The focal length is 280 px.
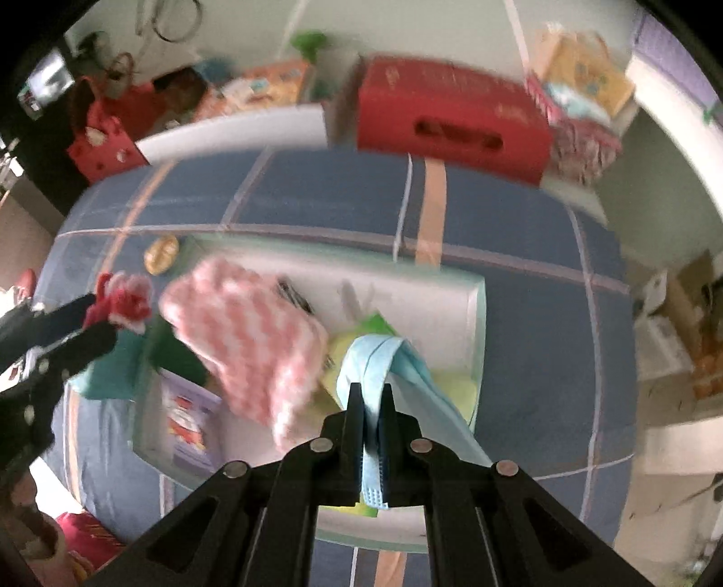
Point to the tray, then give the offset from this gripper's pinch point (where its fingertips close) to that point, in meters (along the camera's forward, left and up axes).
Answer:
[479, 317], offset (0.090, -0.094, 0.037)

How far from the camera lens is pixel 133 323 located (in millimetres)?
108

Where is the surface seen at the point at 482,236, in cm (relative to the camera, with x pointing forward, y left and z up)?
(27.5, -12.7, 8.9)

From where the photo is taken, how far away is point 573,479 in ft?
0.608

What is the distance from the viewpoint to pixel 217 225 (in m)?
0.284

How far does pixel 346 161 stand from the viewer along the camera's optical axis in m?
0.317

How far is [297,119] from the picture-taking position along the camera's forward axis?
327mm

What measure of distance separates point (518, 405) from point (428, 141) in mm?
398

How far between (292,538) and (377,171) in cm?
35.2

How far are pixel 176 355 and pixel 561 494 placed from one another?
1.266 ft

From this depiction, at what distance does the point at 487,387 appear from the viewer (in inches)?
8.79

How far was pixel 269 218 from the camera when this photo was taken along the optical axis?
0.932 feet

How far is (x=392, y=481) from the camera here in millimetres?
65

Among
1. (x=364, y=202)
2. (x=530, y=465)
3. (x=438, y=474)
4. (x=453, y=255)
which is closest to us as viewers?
(x=438, y=474)

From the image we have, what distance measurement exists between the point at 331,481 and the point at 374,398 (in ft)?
0.129

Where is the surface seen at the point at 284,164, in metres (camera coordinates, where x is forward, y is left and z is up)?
(0.317, 0.109, 0.204)

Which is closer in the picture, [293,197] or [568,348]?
[568,348]

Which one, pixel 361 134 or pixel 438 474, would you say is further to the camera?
pixel 361 134
